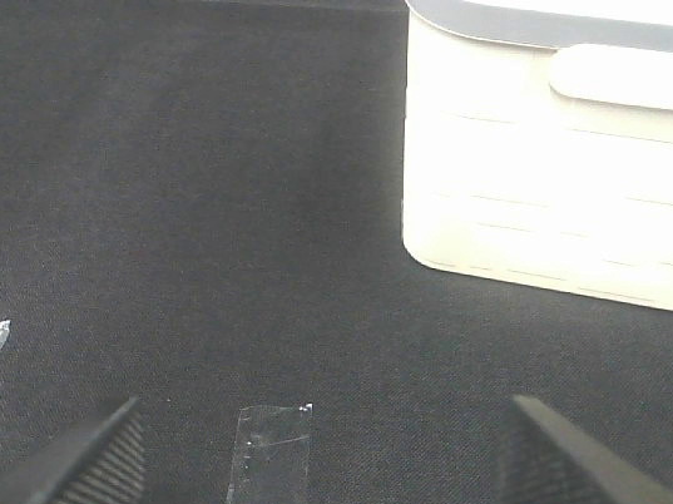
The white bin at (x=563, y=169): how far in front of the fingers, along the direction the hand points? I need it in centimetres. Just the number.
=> 24.0
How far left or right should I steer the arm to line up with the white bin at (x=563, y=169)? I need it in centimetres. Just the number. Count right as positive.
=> 13.8
